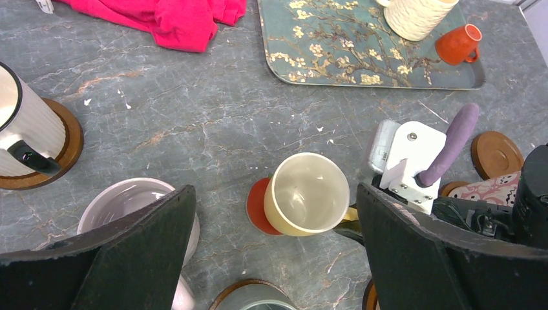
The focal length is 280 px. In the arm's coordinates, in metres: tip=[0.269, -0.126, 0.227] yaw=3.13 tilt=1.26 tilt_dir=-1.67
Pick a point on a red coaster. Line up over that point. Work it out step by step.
Red coaster: at (256, 198)
Going straight down, the gripper lands at: (232, 232)
Gap right in the picture ≈ 0.028 m
Gap up in the picture ≈ 0.043 m
Picture right, in the arm's axes = (cos(yaw), sin(yaw)) = (cos(3.13), sin(3.13)) = (-1.000, 0.012)
Picture up, in the arm's axes = (-sin(yaw), cos(yaw)) = (-0.012, -1.000)
Move = gap right × picture right + gap up × picture up = 0.028 × (-1.000, 0.012) + 0.043 × (-0.012, -1.000) = (-0.029, -0.043) m
Target = tip + move = (0.269, -0.126) + (-0.029, -0.043) = (0.240, -0.169) m
Length of the move = √((-0.029)² + (-0.043)²) = 0.052 m
Lined up to begin with (within 0.02 m)? 0.052 ≥ 0.02, so no
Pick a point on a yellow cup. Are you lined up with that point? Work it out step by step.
Yellow cup: at (307, 196)
Going straight down, the gripper lands at: (232, 232)
Gap right in the picture ≈ 0.090 m
Gap up in the picture ≈ 0.044 m
Picture right, in the arm's axes = (cos(yaw), sin(yaw)) = (cos(3.13), sin(3.13)) = (-1.000, 0.012)
Picture up, in the arm's axes = (-sin(yaw), cos(yaw)) = (-0.012, -1.000)
Move = gap right × picture right + gap up × picture up = 0.090 × (-1.000, 0.012) + 0.044 × (-0.012, -1.000) = (-0.091, -0.043) m
Target = tip + move = (0.269, -0.126) + (-0.091, -0.043) = (0.178, -0.169) m
Length of the move = √((-0.091)² + (-0.043)²) = 0.101 m
Lined up (within 0.02 m)? 0.101 ≥ 0.02, so no
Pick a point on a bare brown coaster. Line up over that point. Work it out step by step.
Bare brown coaster: at (35, 180)
Going straight down, the gripper lands at: (232, 232)
Gap right in the picture ≈ -0.215 m
Gap up in the picture ≈ 0.048 m
Picture right, in the arm's axes = (cos(yaw), sin(yaw)) = (cos(3.13), sin(3.13)) = (-1.000, 0.012)
Picture up, in the arm's axes = (-sin(yaw), cos(yaw)) = (-0.012, -1.000)
Move = gap right × picture right + gap up × picture up = -0.215 × (-1.000, 0.012) + 0.048 × (-0.012, -1.000) = (0.214, -0.051) m
Target = tip + move = (0.269, -0.126) + (0.214, -0.051) = (0.483, -0.177) m
Length of the move = √(0.214² + (-0.051)²) = 0.220 m
Lined up to begin with (within 0.02 m)? 0.220 ≥ 0.02, so no
